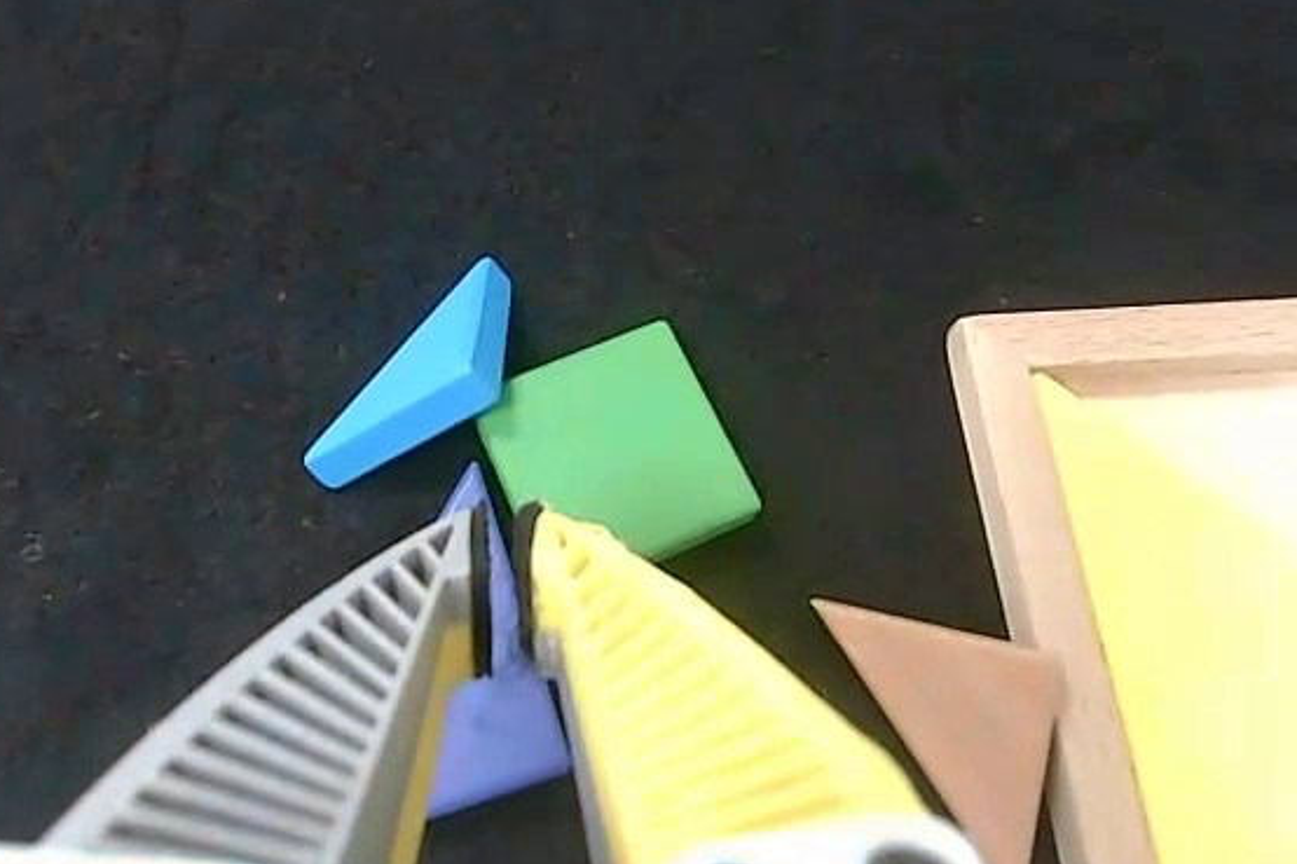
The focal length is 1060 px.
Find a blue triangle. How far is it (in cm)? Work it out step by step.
Position in the image: (420, 385)
Opposite edges: (350, 484), (509, 306)
Size in pixels = sqrt((509 - 350)**2 + (484 - 306)**2) = 239 px
Actual size ~ 3.9 cm
Depth = focal length * actual size / size in pixels = 1060 * 3.9 / 239 = 17.3 cm
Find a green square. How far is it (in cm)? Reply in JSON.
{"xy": [619, 439], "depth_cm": 16.7}
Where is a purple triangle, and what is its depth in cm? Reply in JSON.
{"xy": [492, 729], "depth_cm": 14.9}
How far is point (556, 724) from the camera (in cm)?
14.9
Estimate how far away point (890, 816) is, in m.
0.080
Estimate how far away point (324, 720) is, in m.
0.094
